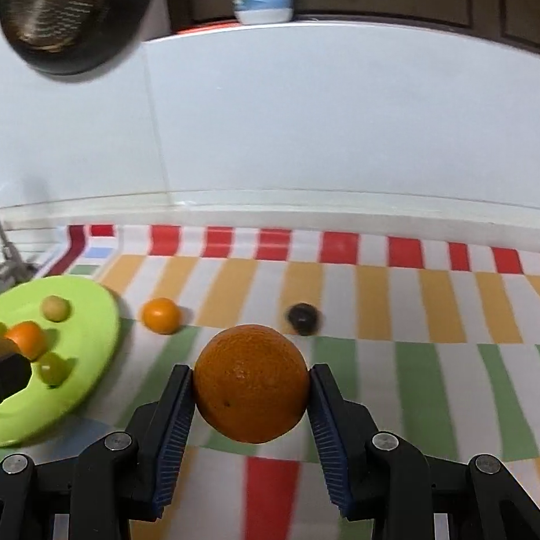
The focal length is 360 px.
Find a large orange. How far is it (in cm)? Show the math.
Pixel: (250, 372)
Edges: (193, 383), (309, 383)
Size in the image = 309 − 193 = 116 px
Actual size ≈ 3.7 cm
Depth = focal length × actual size ÷ size in the image = 360 × 3.7 ÷ 116 = 11.5 cm
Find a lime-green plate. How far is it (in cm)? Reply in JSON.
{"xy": [86, 338], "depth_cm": 30.0}
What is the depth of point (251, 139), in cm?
36.7
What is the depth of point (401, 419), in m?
0.223
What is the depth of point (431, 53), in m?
0.268
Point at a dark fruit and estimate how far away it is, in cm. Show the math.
Pixel: (304, 317)
Edges: (292, 305), (316, 330)
Size in the image = √((316 − 292)² + (330 − 305)²) = 35 px
Actual size ≈ 2.9 cm
Depth = focal length × actual size ÷ size in the image = 360 × 2.9 ÷ 35 = 29.8 cm
